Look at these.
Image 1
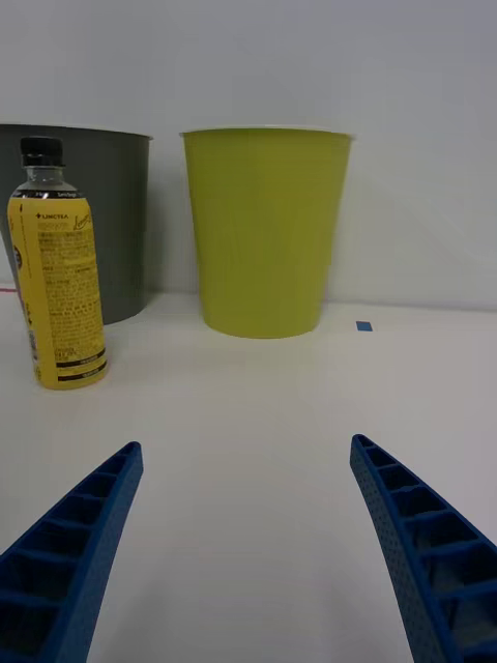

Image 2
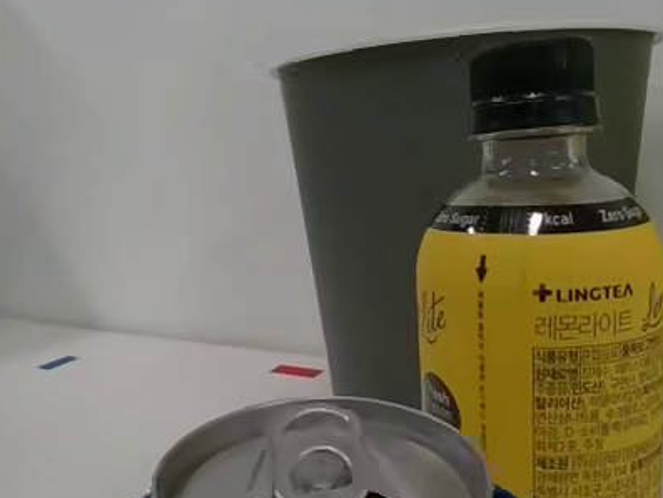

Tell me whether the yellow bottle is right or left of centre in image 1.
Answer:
left
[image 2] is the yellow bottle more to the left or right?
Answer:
right
